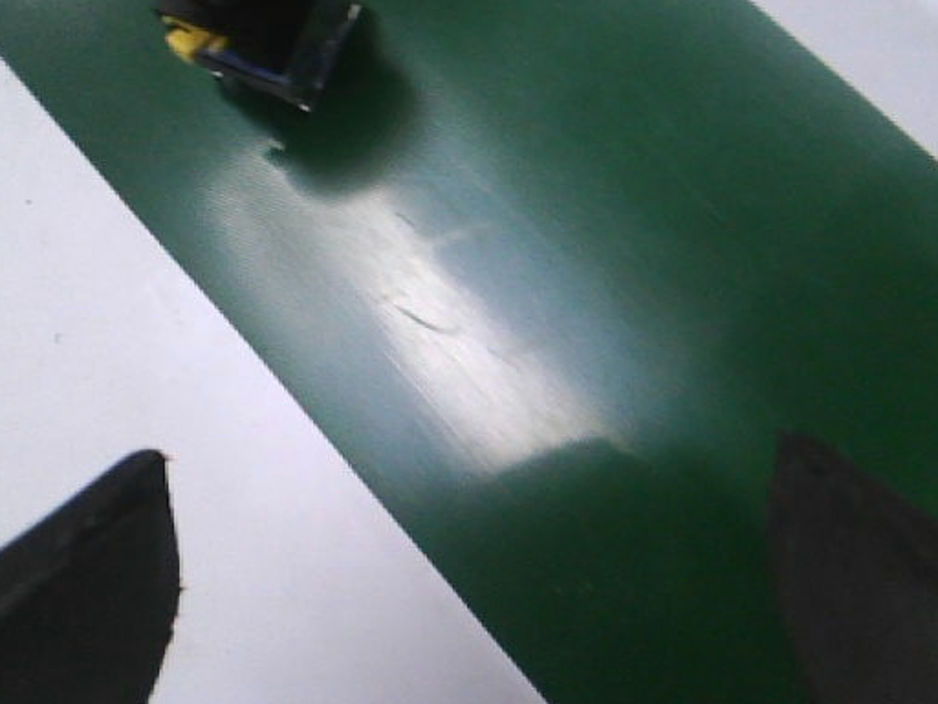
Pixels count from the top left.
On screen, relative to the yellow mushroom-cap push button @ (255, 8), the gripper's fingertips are lower.
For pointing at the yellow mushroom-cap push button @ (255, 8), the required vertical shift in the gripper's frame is up.
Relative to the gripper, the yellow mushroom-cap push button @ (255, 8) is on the left.
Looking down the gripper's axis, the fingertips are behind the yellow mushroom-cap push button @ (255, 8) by 10.1 centimeters.
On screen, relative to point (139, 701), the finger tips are higher.
